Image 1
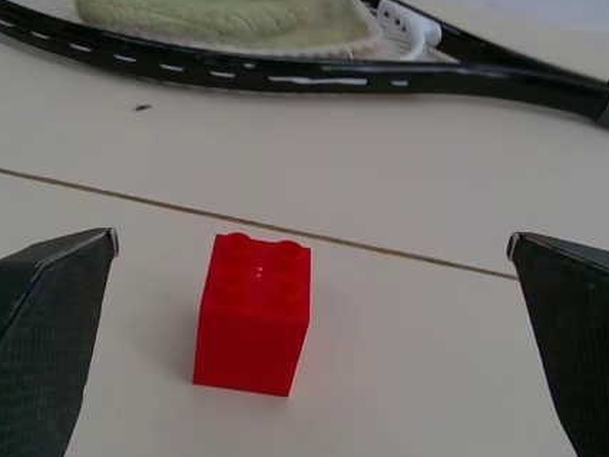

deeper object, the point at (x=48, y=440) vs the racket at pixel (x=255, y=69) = the racket at pixel (x=255, y=69)
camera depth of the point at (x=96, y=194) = 230 millimetres
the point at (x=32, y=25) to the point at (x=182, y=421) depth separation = 141 millimetres
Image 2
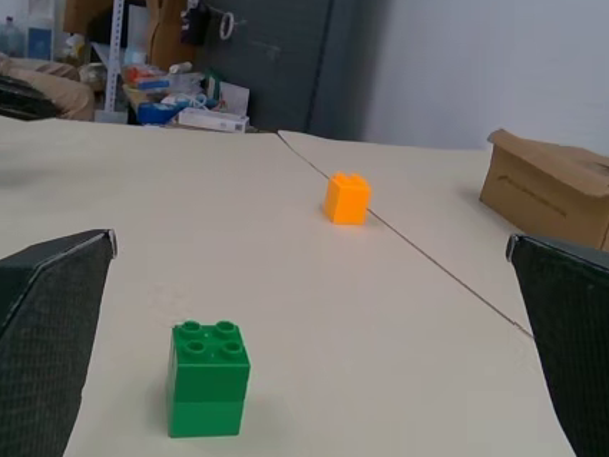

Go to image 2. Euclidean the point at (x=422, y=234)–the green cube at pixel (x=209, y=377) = 338 millimetres
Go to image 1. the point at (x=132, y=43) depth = 292 millimetres
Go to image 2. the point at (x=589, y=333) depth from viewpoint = 79 millimetres
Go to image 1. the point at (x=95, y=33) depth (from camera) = 291 millimetres
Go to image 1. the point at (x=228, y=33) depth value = 343 millimetres
